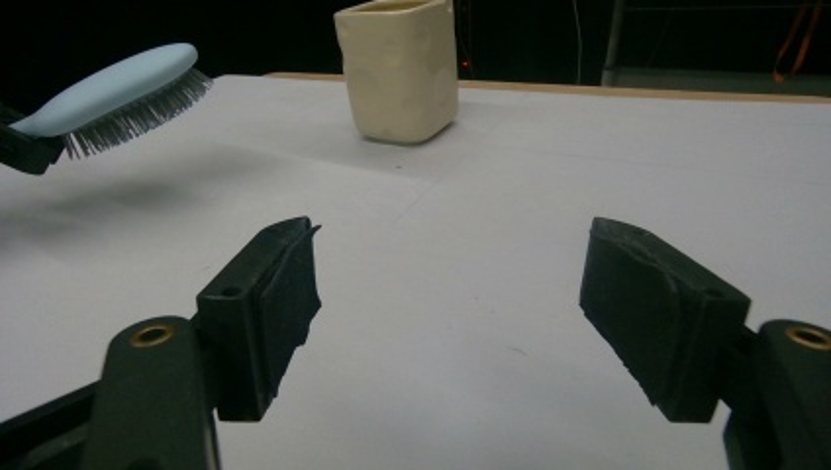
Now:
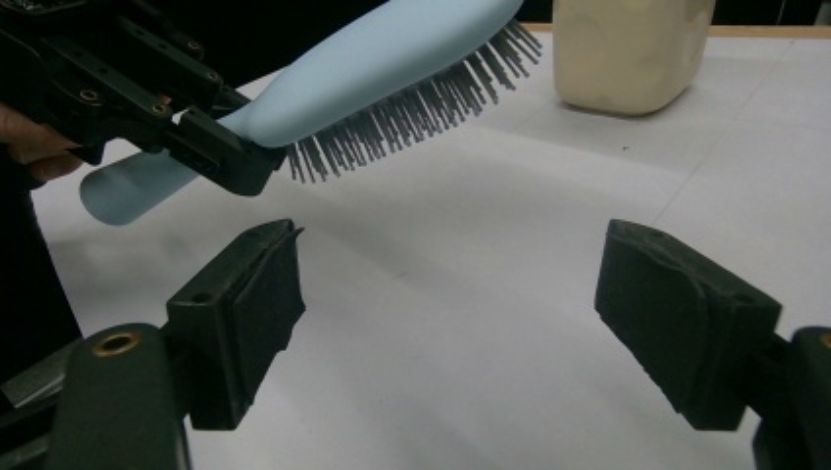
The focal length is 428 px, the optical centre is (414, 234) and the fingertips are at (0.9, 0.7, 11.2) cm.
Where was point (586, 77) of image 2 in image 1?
[372, 115]
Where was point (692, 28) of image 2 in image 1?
[438, 79]
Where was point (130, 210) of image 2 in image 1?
out of view
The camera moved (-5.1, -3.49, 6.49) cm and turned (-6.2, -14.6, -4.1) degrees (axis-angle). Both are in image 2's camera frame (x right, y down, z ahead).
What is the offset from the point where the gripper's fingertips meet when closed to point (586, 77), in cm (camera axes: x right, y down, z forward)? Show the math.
Match in image 1: (372, 115)
Lens distortion: small
With the camera's turn undone = (372, 115) rotated by (6.2, 14.6, 4.1) degrees = (493, 63)
Parallax in x = 493 - 586 = -93 px
Pixels from centre = 493 - 414 = 79 px
Depth = (focal length · move right - pixels from centre · move ahead) / parallax = (428 · (-5.1) - 79 · 6.49) / (-93) = (-2182.8 - 512.71) / (-93) = -2695.51 / (-93) = 29.0 cm
Right of the camera = (x - centre x) · depth / focal length = (586 - 414) · 29.0 / 428 = 11.7 cm
Down from the camera = (y - centre y) · depth / focal length = (77 - 234) · 29.0 / 428 = -10.6 cm
From the fingertips = (right, down, depth) - fingertips = (11.7, -10.6, 29.0) - (0.9, 0.7, 11.2) = (10.8, -11.3, 17.8) cm
Would the fingertips close on that exact spot? no
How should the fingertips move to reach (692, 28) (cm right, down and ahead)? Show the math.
Match in image 1: (438, 79)
Lens distortion: small
With the camera's turn undone = (438, 79) rotated by (6.2, 14.6, 4.1) degrees = (570, 20)
Parallax in x = 570 - 692 = -122 px
Pixels from centre = 570 - 414 = 156 px
Depth = (focal length · move right - pixels from centre · move ahead) / parallax = (428 · (-5.1) - 156 · 6.49) / (-122) = (-2182.8 - 1012.44) / (-122) = -3195.24 / (-122) = 26.2 cm
Right of the camera ≈ 17.3 cm
Down from the camera ≈ -12.8 cm
From the fingertips = (right, down, depth) - fingertips = (17.3, -12.8, 26.2) - (0.9, 0.7, 11.2) = (16.4, -13.5, 15.0) cm
Would the fingertips close on that exact spot? no
